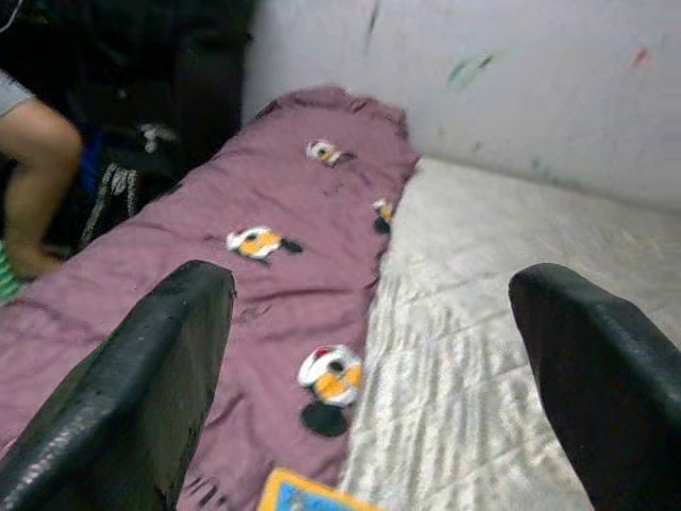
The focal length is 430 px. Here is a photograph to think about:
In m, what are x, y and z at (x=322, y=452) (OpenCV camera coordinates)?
(-0.020, 0.212, 0.458)

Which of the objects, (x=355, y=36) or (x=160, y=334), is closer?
(x=160, y=334)

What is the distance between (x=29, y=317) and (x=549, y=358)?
25.16 inches

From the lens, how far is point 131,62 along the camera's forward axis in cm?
103.9

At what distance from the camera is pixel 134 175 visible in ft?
3.791

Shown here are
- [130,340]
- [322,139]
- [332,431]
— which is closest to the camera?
[130,340]

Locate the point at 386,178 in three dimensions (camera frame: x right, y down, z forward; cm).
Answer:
(11.0, -18.1, 107.9)

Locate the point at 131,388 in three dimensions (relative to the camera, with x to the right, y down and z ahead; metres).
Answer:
(-0.028, 0.018, 0.058)

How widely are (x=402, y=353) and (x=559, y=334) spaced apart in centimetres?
55.7

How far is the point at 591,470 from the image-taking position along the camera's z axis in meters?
0.074

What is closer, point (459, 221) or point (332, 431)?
point (332, 431)

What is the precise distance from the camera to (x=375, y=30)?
124.3 centimetres

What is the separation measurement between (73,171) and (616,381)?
3.802ft

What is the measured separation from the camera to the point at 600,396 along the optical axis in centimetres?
7.0

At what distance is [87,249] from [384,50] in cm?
96.5

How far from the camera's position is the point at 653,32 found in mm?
1100

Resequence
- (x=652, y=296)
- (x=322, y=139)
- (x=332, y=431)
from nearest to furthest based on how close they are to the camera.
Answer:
(x=332, y=431), (x=652, y=296), (x=322, y=139)

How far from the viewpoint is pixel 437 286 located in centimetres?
77.6

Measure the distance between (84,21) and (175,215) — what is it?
57.6 cm

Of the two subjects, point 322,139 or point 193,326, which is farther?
point 322,139

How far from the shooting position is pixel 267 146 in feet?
3.618

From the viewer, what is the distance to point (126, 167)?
115.7cm

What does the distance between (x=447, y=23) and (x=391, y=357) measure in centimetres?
99.3
